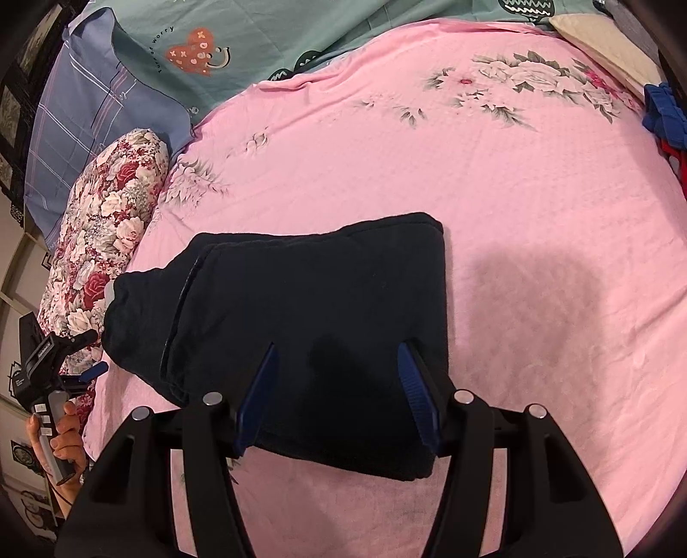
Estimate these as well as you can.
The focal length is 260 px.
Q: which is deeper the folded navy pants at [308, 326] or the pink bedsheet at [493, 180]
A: the pink bedsheet
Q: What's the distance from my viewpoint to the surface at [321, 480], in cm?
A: 11.8 cm
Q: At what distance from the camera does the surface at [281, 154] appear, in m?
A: 0.317 m
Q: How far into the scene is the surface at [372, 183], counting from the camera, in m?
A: 0.224 m
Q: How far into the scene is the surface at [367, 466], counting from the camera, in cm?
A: 10.3 cm
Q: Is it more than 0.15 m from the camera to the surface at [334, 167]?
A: yes
